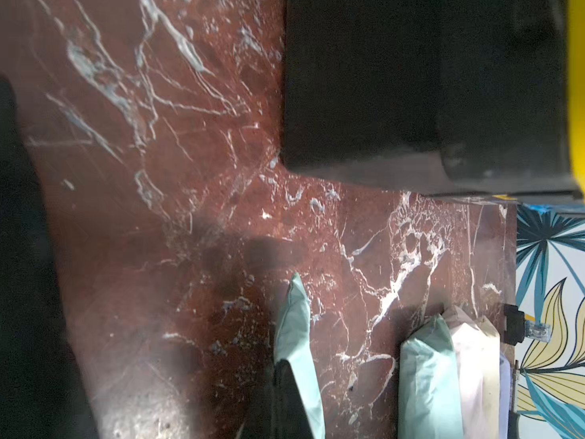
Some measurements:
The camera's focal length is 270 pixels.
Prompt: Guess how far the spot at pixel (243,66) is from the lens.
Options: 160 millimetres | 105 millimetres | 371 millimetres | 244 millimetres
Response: 160 millimetres

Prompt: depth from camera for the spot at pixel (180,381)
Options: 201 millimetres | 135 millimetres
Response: 135 millimetres

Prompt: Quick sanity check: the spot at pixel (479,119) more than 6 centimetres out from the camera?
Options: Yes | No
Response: Yes

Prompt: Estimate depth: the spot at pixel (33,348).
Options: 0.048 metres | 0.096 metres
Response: 0.096 metres

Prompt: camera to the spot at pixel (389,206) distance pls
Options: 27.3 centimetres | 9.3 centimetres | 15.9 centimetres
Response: 27.3 centimetres

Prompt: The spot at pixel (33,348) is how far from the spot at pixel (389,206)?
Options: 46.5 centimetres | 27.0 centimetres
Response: 27.0 centimetres

